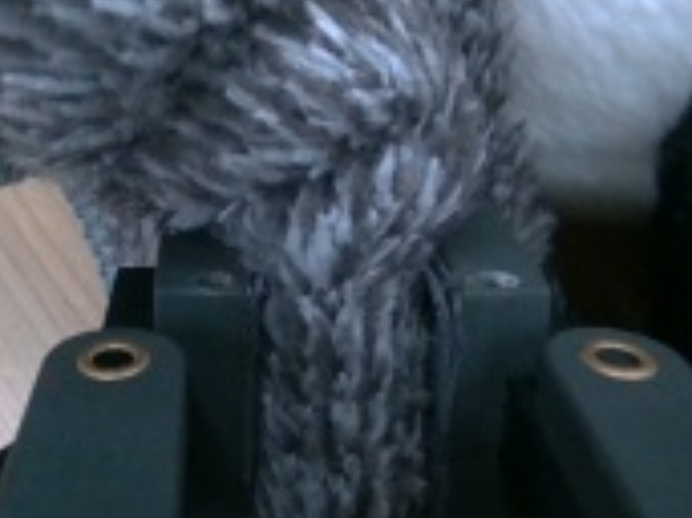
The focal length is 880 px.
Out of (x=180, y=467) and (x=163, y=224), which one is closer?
(x=180, y=467)

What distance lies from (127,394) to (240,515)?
0.02 meters

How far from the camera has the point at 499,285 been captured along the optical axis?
0.08 m

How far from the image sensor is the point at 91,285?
165 mm

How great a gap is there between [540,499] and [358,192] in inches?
1.16

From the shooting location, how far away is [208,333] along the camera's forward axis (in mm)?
76

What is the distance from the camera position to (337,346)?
0.258 ft

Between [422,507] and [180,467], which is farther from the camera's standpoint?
[422,507]

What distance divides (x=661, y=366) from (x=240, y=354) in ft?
0.11

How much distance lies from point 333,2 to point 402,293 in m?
0.03

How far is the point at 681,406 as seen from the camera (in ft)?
0.23

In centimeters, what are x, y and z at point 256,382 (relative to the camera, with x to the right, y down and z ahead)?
(-0.8, 1.1, 8.0)

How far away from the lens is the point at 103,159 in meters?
0.09

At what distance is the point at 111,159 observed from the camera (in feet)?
0.28

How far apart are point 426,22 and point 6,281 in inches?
4.58

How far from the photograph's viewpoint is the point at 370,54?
0.252 ft

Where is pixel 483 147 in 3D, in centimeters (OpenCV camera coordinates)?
(1.3, -1.1, 9.0)

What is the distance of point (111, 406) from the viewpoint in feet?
0.21

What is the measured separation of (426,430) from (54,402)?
0.113 ft

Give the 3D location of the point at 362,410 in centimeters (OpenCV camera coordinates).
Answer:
(0.1, 1.3, 8.0)
